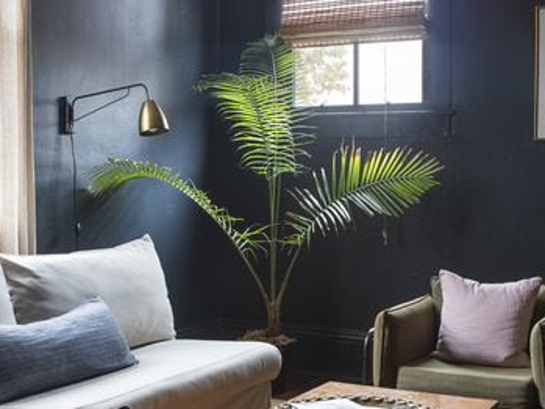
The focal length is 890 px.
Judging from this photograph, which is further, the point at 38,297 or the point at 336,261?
the point at 336,261

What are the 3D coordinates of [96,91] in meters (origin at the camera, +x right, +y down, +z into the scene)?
(-0.93, -0.59, 4.67)

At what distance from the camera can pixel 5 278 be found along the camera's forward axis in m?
3.48

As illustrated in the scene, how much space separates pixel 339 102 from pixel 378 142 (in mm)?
374

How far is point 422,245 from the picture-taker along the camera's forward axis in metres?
5.22

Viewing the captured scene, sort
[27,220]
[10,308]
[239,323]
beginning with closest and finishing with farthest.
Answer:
[10,308]
[27,220]
[239,323]

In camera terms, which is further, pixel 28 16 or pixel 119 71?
pixel 119 71

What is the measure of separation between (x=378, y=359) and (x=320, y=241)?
1.63 m

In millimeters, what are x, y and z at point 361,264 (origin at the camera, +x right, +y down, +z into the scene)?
(539, 365, 5406)

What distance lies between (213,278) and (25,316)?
2.37m

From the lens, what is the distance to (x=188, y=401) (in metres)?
3.35

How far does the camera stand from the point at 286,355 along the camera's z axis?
16.1ft

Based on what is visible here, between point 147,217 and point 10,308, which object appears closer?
point 10,308

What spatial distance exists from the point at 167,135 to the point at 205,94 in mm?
512

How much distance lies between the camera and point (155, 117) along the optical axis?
414cm

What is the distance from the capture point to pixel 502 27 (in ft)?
16.4

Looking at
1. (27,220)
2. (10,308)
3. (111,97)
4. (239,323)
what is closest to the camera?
(10,308)

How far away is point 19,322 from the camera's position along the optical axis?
3.44m

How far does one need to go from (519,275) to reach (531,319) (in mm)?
891

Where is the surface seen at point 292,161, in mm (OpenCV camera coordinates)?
(118, -250, 5206)

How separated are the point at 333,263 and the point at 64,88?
78.5 inches

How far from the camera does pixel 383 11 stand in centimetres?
525

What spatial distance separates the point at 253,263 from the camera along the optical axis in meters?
5.69
